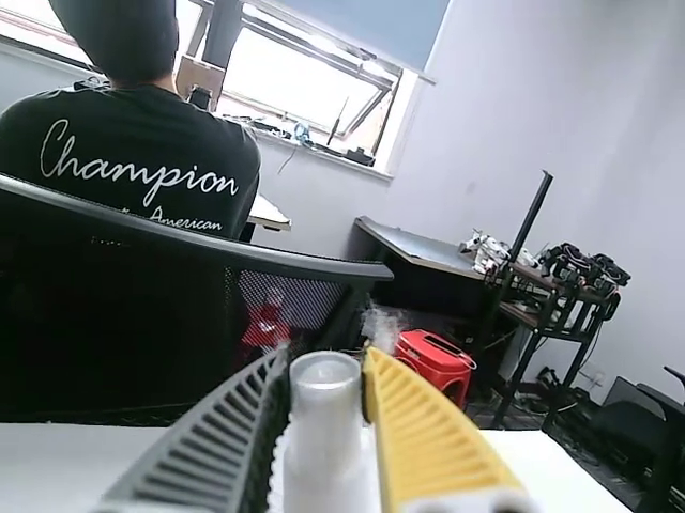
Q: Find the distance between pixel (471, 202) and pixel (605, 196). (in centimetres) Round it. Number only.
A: 73
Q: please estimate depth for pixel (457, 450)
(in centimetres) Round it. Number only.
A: 9
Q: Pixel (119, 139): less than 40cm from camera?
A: no
